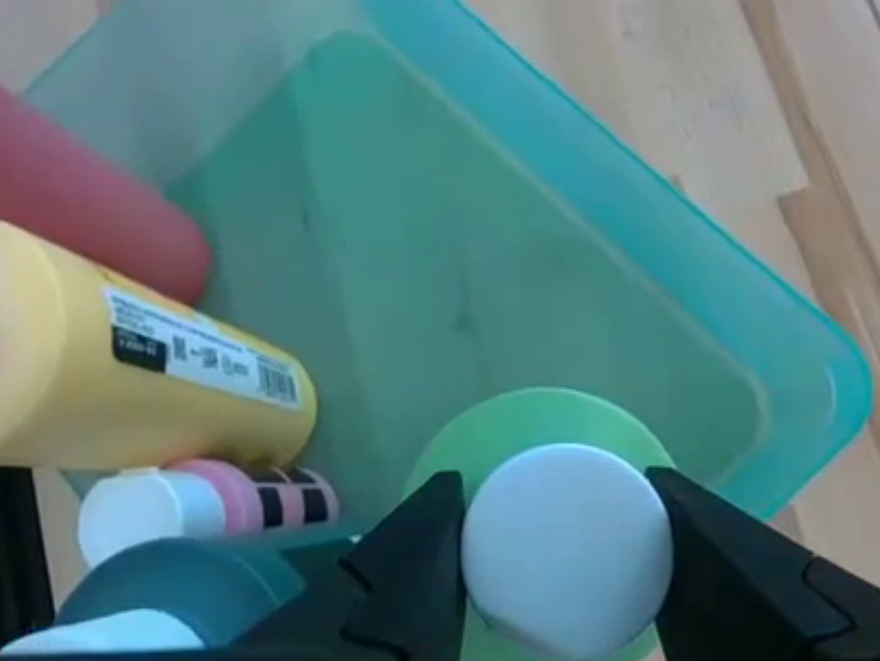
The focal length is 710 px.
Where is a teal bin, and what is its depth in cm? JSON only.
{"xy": [466, 253], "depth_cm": 26.7}
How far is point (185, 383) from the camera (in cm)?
17.7
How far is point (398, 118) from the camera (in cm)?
27.8
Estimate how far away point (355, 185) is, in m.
0.28
